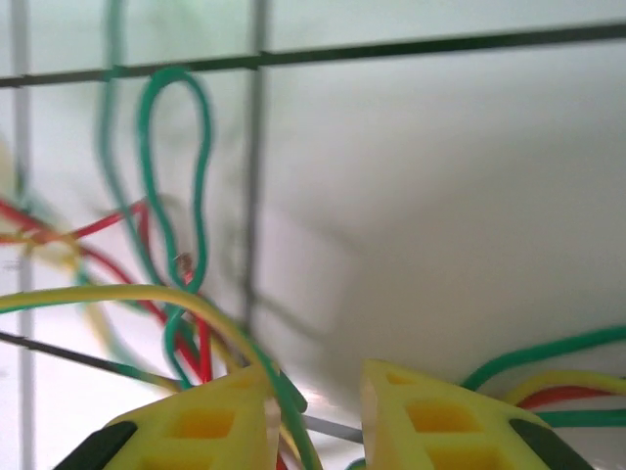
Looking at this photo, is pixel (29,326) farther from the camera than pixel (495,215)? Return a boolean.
True
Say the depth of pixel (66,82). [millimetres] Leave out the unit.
134
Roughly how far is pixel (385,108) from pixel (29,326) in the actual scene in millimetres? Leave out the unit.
156
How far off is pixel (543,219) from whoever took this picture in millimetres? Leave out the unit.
85
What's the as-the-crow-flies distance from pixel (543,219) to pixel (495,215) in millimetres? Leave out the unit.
10
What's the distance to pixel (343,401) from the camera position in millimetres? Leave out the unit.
105
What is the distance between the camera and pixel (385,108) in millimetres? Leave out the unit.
95
